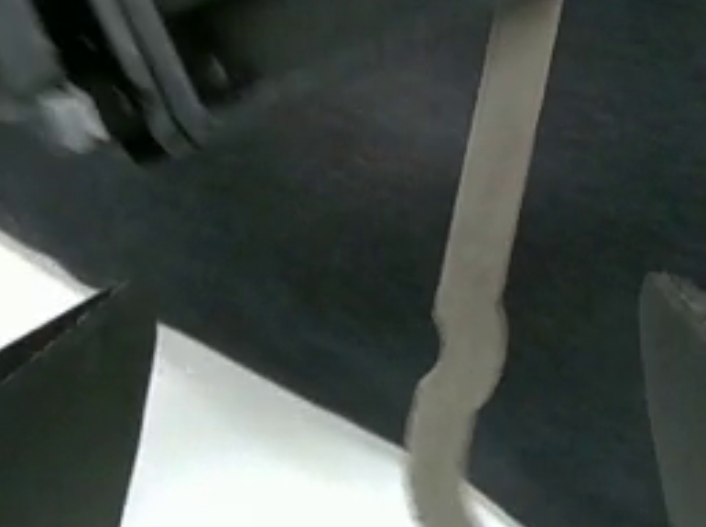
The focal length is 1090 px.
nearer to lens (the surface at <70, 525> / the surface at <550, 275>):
the surface at <70, 525>
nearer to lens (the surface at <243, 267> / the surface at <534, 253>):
the surface at <534, 253>
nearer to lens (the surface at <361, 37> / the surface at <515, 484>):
the surface at <361, 37>
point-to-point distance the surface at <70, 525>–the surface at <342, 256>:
9.1 in
